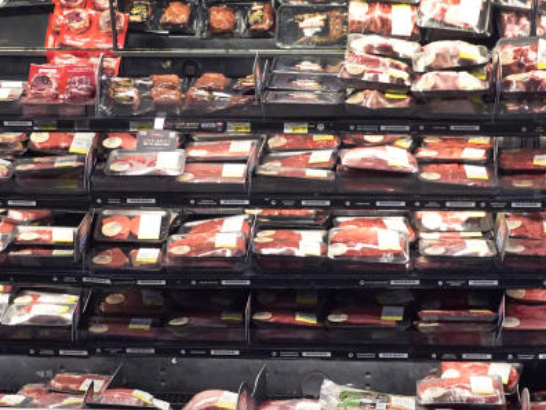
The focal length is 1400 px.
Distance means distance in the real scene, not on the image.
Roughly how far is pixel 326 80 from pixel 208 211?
2.18ft

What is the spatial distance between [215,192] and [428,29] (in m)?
0.97

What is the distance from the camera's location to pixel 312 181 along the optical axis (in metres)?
4.78

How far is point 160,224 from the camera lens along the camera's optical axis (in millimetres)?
4865

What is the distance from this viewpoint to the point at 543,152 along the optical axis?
494cm

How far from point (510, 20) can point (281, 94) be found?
884 millimetres

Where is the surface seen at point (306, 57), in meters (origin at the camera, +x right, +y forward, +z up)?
(0.12, 4.98, 0.52)

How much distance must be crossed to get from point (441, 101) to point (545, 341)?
2.88ft

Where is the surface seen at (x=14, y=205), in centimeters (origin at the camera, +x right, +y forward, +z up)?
(-88, 474, 0)

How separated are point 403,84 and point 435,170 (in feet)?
1.03

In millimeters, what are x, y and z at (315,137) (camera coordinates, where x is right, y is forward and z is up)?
(150, 5102, 243)

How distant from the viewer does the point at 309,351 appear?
473 cm

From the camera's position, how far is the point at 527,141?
5113mm

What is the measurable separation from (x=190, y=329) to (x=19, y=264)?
628 millimetres

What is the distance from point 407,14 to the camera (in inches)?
199

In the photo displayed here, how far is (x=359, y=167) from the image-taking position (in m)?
4.82

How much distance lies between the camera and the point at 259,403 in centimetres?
487

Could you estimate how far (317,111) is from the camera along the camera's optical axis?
4.70 metres
